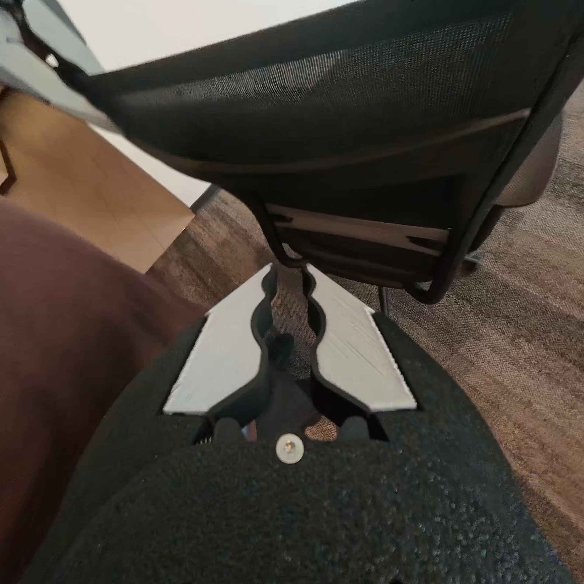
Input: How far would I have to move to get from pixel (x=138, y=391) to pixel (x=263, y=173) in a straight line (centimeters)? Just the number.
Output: 26.2
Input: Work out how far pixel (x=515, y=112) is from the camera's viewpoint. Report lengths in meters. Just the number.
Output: 0.168
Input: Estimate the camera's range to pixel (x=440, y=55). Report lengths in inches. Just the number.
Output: 6.4
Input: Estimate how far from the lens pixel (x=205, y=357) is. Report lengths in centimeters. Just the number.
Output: 7.7
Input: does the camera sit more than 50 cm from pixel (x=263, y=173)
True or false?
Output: False
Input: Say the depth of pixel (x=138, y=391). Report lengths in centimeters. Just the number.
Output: 6.7
